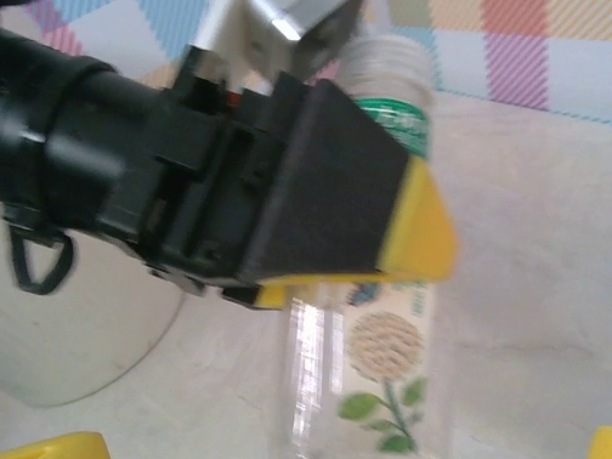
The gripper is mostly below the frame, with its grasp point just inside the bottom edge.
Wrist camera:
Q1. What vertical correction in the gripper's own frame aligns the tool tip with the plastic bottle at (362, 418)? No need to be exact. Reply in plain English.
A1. You'd move 3 centimeters down.

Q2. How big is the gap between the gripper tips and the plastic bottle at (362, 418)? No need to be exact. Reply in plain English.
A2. My estimate: 6 centimeters.

